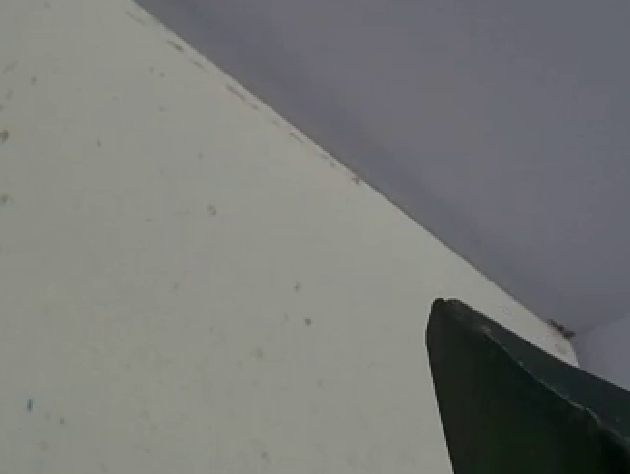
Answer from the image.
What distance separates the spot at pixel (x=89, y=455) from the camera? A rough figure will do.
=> 35 centimeters
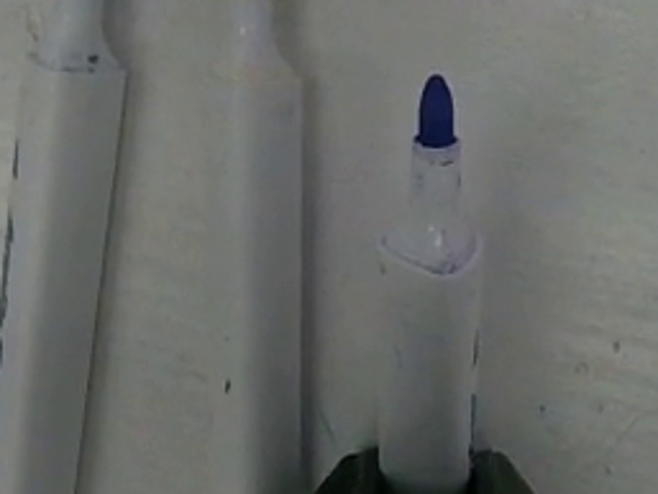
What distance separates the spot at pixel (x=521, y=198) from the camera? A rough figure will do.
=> 14 centimeters
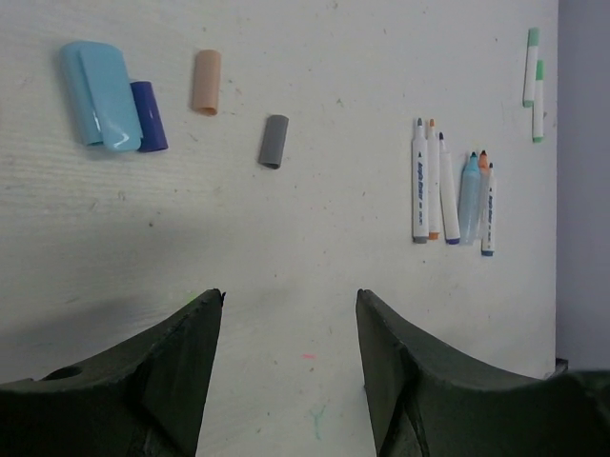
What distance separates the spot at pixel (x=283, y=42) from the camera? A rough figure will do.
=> 23 centimeters
